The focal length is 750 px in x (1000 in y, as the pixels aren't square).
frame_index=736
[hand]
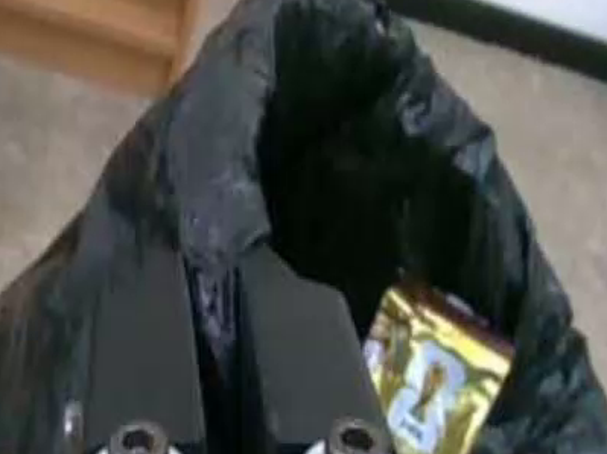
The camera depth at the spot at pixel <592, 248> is 104.0 centimeters.
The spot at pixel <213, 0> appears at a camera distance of 105.3 centimeters.
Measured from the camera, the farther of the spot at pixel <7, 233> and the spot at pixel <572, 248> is the spot at pixel <572, 248>.
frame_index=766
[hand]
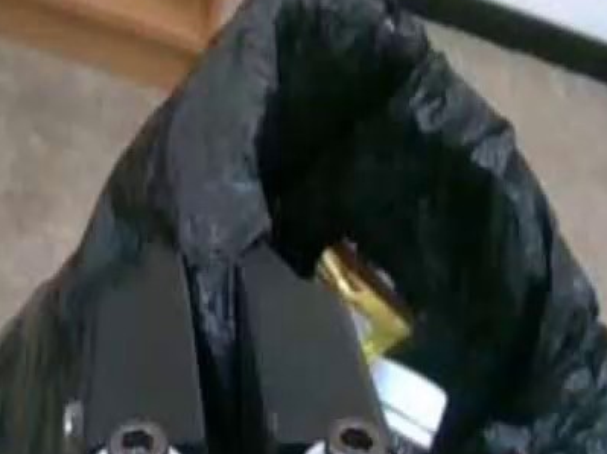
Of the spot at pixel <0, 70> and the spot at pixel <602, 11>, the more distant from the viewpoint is the spot at pixel <602, 11>.
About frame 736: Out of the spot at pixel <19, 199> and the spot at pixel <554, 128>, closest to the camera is the spot at pixel <19, 199>.
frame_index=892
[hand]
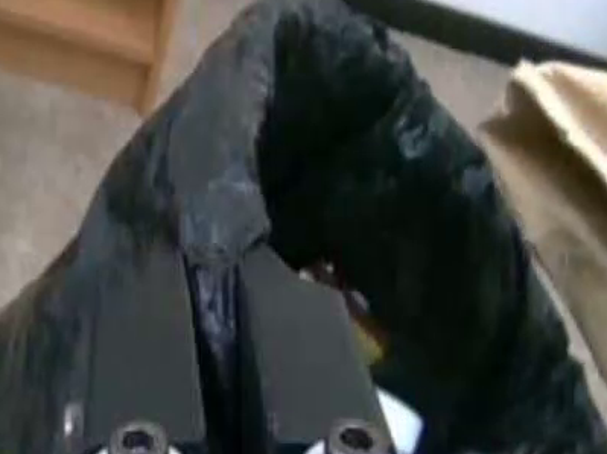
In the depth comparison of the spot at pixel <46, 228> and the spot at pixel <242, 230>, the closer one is the spot at pixel <242, 230>.
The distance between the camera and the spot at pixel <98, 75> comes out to 85.0 centimeters.
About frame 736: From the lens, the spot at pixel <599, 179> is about 114.8 centimeters away.
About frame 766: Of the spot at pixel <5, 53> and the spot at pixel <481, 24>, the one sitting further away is the spot at pixel <481, 24>.
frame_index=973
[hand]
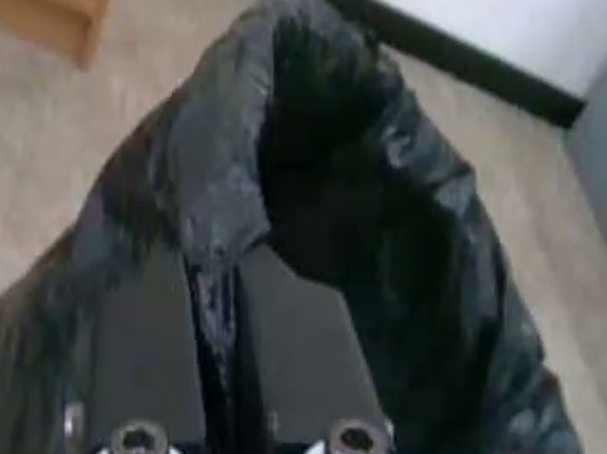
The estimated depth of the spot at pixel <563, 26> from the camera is 131.4 centimeters.
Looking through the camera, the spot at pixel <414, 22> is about 126.4 centimeters away.
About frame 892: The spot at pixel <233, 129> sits 13.2 centimeters from the camera.
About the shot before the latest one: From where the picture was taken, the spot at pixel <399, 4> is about 121.6 centimeters away.
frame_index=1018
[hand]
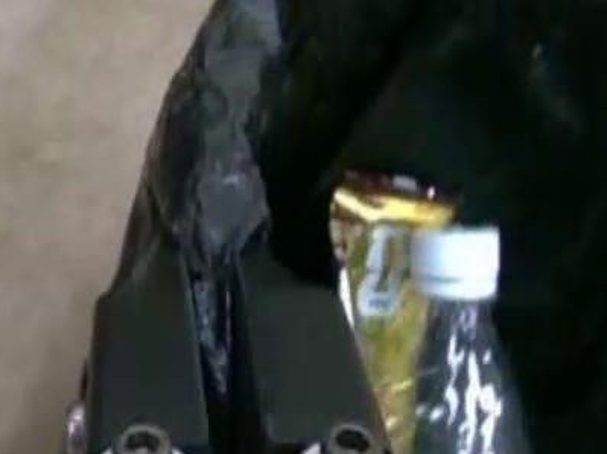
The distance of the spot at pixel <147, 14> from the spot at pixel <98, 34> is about 4.9 centimeters.
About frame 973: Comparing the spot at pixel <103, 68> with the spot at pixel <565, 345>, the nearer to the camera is the spot at pixel <103, 68>.
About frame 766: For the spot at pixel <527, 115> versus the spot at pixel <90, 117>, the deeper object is the spot at pixel <527, 115>.
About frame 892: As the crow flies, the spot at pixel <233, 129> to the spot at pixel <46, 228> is 62.5 centimeters.
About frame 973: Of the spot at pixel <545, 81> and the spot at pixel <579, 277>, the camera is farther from the spot at pixel <545, 81>.
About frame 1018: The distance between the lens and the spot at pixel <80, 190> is 45.8 centimeters.
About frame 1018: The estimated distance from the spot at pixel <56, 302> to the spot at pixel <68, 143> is 9.2 centimeters.
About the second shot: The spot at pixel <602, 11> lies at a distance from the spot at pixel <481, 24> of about 17.9 centimeters.
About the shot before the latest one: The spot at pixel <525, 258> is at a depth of 110.3 centimeters.
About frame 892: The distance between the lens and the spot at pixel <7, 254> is 67.1 centimeters.
